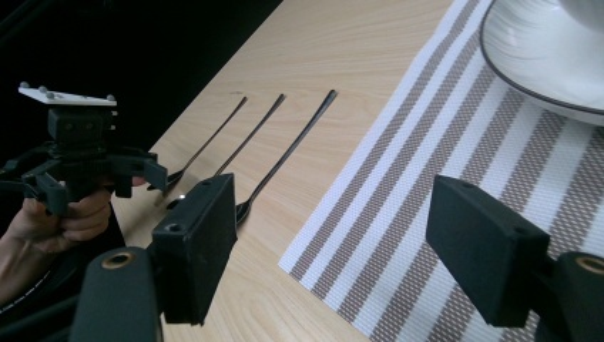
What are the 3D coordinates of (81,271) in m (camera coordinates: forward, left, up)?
(0.424, 0.303, -0.139)

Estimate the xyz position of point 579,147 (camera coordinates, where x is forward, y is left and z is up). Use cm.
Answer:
(14.0, -12.6, 1.1)

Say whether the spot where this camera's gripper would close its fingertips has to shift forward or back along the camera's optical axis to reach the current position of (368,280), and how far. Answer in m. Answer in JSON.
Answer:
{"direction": "forward", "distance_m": 0.051}

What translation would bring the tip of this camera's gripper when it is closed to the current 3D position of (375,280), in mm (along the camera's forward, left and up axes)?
(48, -30, -50)

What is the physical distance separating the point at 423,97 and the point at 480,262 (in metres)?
0.172

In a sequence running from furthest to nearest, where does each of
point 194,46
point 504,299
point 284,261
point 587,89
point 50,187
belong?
point 194,46 > point 50,187 > point 284,261 > point 587,89 > point 504,299

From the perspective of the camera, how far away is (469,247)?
0.261 ft

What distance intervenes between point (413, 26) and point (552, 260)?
0.280 m

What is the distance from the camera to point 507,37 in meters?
0.178

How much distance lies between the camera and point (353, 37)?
357mm

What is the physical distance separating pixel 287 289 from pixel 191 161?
28.7 centimetres

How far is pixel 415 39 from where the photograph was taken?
0.277 m

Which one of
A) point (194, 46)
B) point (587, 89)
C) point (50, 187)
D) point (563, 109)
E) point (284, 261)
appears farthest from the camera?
point (194, 46)

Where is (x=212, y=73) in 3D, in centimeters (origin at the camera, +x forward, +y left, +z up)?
(124.5, 35.7, 39.2)

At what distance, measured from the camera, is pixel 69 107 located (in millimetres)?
309

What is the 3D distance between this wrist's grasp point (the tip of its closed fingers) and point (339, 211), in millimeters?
96

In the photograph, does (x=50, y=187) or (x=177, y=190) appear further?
(x=177, y=190)

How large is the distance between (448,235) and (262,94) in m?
0.363

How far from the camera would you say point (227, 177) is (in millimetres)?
95

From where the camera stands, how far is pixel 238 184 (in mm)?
309

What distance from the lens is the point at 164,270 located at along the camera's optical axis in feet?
0.224

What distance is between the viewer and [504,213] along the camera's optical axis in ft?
0.238

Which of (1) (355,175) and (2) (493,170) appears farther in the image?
(1) (355,175)

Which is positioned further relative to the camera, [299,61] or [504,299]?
[299,61]

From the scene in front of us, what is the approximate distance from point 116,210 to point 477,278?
549 mm

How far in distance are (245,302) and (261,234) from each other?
5.2 centimetres

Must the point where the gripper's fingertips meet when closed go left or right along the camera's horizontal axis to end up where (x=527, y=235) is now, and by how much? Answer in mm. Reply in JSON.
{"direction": "right", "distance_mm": 38}
